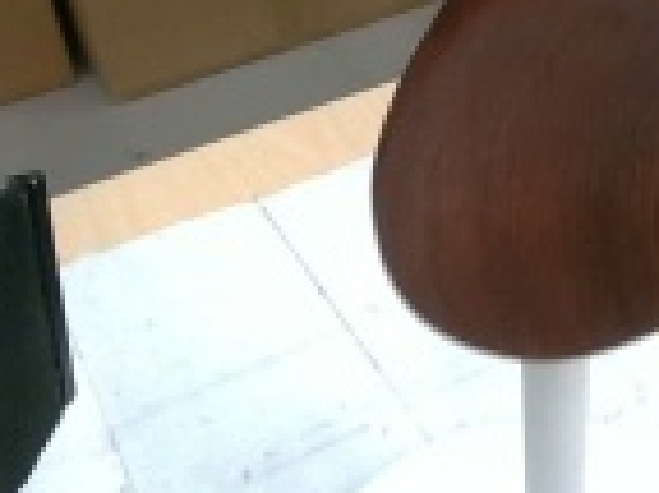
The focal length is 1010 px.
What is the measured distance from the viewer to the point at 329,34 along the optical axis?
7.024ft

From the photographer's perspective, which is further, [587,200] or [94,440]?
[94,440]

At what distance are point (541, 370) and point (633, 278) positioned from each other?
0.284 feet

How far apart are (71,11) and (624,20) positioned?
2.072 m

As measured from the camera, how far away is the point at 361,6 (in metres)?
2.137

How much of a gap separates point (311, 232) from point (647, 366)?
0.686 feet

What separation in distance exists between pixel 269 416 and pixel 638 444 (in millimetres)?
172

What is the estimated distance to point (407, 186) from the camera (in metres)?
0.184

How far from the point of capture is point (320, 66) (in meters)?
2.043

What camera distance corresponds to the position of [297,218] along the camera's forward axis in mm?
603

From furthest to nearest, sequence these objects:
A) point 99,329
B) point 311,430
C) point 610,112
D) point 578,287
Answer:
point 99,329, point 311,430, point 578,287, point 610,112

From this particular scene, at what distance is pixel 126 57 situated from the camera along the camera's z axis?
198.2cm

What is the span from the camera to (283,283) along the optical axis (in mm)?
562

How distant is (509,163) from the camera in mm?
179

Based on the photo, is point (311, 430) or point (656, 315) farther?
point (311, 430)

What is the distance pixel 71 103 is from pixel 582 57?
197.0 cm

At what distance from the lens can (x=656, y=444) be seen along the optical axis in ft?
1.426

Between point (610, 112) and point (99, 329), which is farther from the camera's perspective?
point (99, 329)

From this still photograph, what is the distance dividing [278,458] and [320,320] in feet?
0.289

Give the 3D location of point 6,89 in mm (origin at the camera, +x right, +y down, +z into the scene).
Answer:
(-636, -316, 2054)

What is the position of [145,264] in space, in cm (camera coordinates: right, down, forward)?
(-10.3, 0.9, 58.9)

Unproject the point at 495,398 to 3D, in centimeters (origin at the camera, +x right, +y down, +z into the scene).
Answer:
(8.0, 7.2, 48.0)

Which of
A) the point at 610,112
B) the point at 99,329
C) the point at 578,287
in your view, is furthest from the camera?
the point at 99,329
